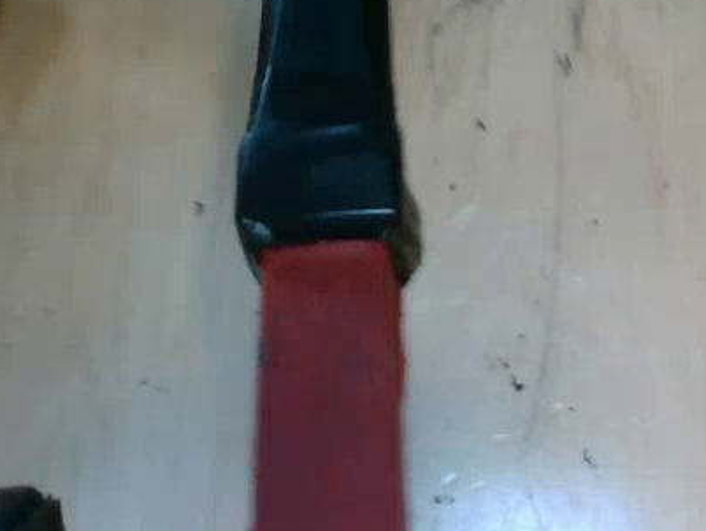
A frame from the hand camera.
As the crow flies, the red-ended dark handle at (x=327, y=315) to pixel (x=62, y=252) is 175 millimetres.
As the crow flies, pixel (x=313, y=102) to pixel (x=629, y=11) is 182 millimetres.
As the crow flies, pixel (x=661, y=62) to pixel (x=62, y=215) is 179 millimetres.
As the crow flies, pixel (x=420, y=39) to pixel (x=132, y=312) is 117 millimetres.
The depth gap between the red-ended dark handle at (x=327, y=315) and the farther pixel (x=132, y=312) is 147 millimetres.
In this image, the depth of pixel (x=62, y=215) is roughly 311 millimetres.
